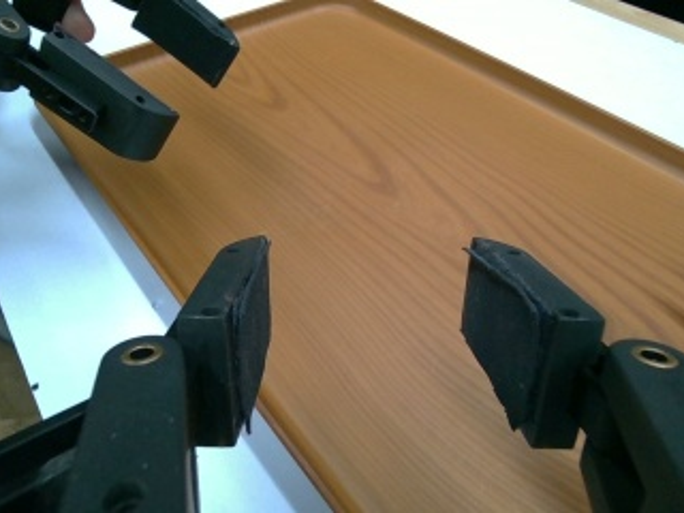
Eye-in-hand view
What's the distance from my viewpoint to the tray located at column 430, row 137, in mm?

That's 278 millimetres.

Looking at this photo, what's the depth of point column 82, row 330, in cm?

It's about 18.9 centimetres away.

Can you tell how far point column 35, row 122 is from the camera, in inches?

About 10.8 inches.

